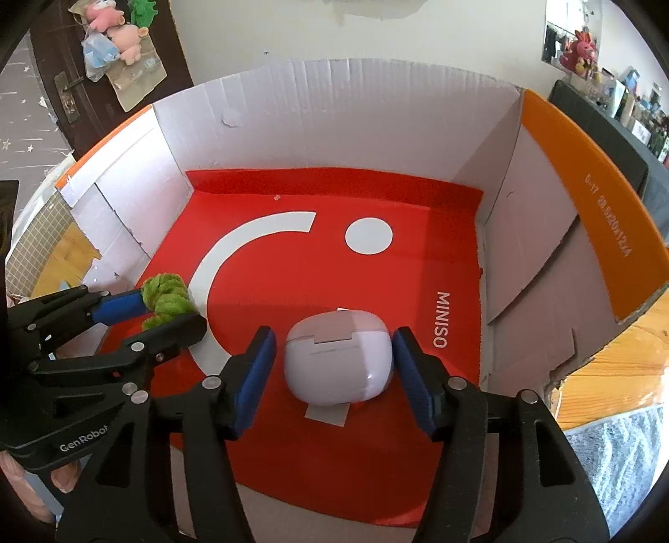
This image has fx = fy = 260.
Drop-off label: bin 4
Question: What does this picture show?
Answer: Black gripper jaws with blue tips are around a small, pale rounded case over a red bag with a white design, inside an open cardboard enclosure.

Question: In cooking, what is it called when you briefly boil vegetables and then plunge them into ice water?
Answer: Blanching

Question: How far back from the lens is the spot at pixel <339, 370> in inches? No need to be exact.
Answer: ~4 inches

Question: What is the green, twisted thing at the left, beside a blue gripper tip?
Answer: A piece of knotted rope or yarn

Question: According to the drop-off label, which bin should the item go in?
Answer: The item should go in bin 4.

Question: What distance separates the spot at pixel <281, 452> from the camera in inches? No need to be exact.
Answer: ~4 inches

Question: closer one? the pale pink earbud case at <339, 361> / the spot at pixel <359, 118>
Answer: The pale pink earbud case at <339, 361>

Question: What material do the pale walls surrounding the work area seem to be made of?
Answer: Cardboard

